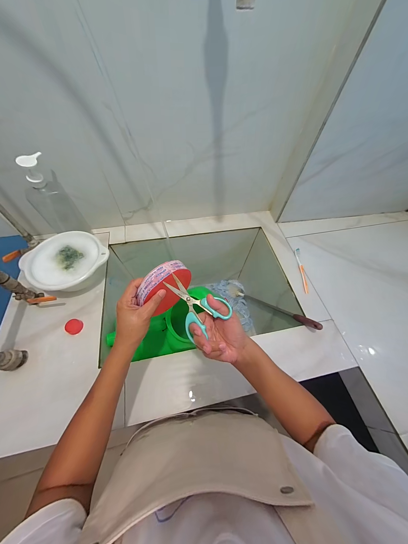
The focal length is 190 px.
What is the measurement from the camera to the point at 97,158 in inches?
20.81

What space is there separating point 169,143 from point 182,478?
26.60 inches

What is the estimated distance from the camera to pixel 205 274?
3.419 feet

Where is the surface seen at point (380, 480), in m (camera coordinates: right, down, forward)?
(0.179, 0.211, 0.190)

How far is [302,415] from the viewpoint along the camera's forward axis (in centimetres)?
30.1

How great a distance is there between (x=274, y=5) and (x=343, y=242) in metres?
0.670

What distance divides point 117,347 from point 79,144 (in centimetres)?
52.9

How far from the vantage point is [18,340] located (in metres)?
0.497

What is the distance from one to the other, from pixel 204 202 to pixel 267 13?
433 millimetres

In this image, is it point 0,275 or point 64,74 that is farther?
point 0,275

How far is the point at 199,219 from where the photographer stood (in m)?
0.757

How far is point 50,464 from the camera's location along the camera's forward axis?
26.4cm

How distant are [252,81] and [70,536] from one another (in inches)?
32.15

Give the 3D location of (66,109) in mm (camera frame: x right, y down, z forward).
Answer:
(-322, -382, 443)

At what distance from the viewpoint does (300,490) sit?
0.189m

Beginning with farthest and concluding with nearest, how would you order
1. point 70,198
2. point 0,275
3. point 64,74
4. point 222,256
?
point 222,256
point 70,198
point 0,275
point 64,74

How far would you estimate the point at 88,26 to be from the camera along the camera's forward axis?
36.1cm

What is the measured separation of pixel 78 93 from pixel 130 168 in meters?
0.181

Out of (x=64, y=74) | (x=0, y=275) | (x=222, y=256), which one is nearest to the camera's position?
(x=64, y=74)

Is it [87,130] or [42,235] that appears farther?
[42,235]

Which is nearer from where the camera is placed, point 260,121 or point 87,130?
point 87,130

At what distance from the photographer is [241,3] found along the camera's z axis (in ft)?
0.754

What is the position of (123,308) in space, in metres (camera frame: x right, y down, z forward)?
(-0.133, 0.061, 0.311)
